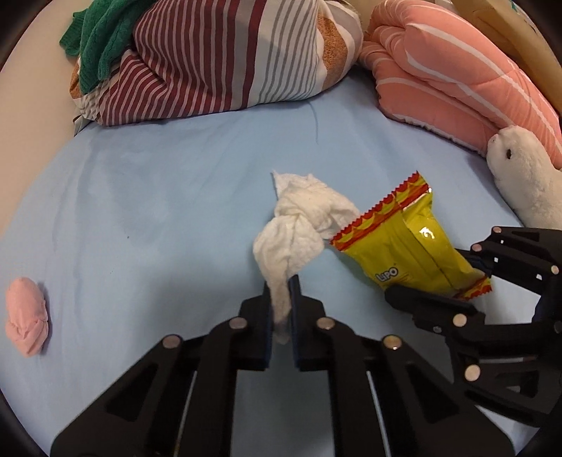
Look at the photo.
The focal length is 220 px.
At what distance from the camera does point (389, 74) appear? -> 217 mm
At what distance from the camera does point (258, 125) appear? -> 222 mm
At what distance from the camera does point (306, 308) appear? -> 88 mm
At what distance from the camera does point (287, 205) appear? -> 127 mm
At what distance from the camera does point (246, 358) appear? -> 65 mm
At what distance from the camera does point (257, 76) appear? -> 203 mm
